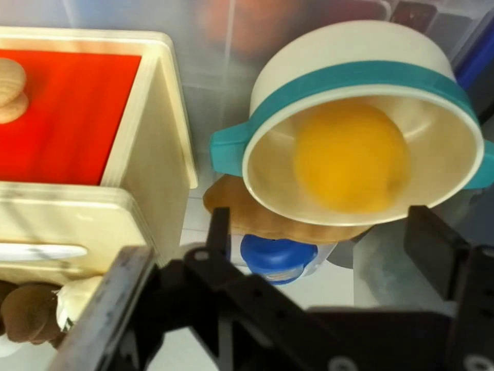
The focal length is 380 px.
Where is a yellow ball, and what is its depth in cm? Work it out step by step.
Location: (351, 156)
Edge pixels: (294, 155), (409, 155)
Size in pixels = 409 - 294 = 115 px
True size ~ 6.1 cm
Distance from the camera = focal length * true size / size in pixels = 380 * 6.1 / 115 = 20.2 cm
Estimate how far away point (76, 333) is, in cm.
8.6
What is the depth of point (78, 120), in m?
0.182
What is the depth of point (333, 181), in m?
0.201
